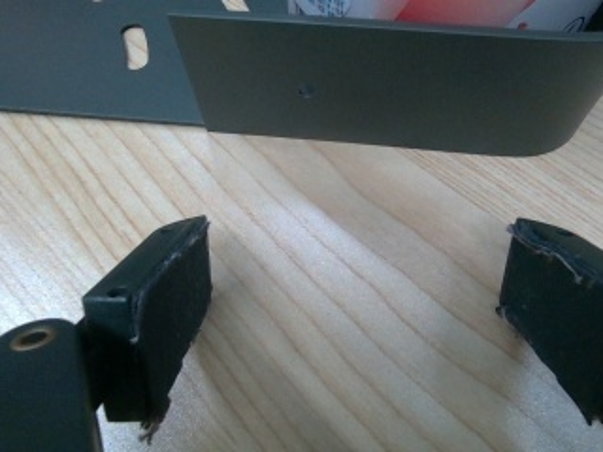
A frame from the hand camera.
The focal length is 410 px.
[INFO] 3D distance between pixel (98, 240) and pixel (340, 364): 7.3 centimeters.
[INFO] pixel (234, 309) camera depth: 10.3 centimeters.
[INFO] pixel (340, 364) camera depth: 9.6 centimeters.
[INFO] estimated 3D distance, pixel (364, 100) to pixel (161, 225): 6.6 centimeters.
[INFO] pixel (161, 225) range from camera: 11.6 centimeters.
[INFO] lens-to-pixel (225, 309) distance: 10.4 centimeters.
